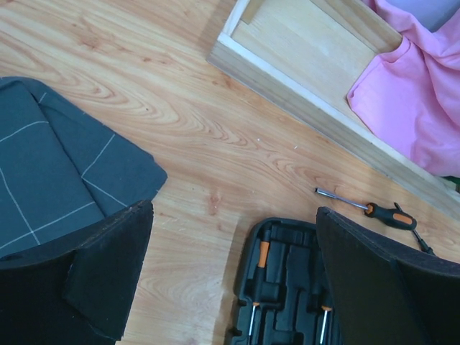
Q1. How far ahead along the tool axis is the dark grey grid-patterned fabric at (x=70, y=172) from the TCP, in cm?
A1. 10.6 centimeters more.

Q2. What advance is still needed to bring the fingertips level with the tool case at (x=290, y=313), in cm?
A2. 1.4 centimeters forward.

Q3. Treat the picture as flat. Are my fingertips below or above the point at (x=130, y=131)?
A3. In the picture, the fingertips are below the point at (x=130, y=131).

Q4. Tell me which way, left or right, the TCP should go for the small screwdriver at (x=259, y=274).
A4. For the small screwdriver at (x=259, y=274), it's right.

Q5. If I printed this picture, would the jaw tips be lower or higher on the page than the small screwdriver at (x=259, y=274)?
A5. In the picture, the jaw tips appear higher than the small screwdriver at (x=259, y=274).

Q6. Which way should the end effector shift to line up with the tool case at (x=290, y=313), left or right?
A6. Easy: right.

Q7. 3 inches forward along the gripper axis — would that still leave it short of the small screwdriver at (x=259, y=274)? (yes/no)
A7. No

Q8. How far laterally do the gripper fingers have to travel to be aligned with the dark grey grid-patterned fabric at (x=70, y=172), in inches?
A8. My estimate is 6.9 inches left.

